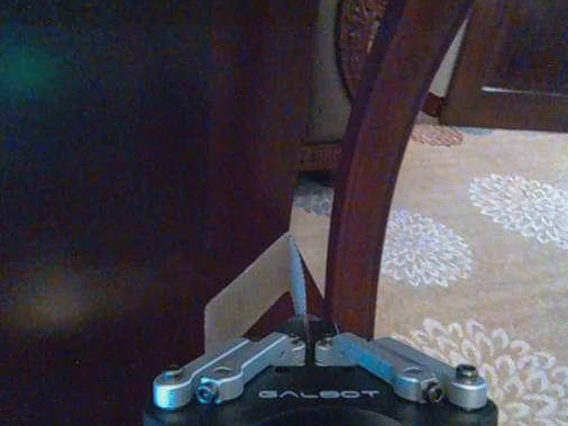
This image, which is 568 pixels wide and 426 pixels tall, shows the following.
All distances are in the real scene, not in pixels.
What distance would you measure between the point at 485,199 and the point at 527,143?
2.187 ft

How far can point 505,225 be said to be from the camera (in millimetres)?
1294

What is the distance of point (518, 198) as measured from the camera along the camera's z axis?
4.761 feet

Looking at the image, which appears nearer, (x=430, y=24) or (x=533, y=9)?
(x=430, y=24)

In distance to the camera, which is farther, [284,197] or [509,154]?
[509,154]

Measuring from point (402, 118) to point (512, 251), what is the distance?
87.6cm

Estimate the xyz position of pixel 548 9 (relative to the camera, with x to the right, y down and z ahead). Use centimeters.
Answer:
(104.7, -80.5, 175.2)

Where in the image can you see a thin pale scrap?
[298,274]

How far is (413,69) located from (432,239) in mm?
824

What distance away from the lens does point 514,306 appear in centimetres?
99.5

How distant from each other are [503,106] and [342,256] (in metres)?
1.724

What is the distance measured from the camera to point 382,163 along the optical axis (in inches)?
20.25

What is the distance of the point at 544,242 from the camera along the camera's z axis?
1238 mm

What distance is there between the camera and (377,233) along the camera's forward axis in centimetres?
56.0

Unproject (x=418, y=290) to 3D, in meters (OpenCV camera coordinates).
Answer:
(0.310, 0.180, 1.008)

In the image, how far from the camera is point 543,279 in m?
1.094

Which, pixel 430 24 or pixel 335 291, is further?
pixel 335 291

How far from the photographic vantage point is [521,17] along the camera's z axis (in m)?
1.758
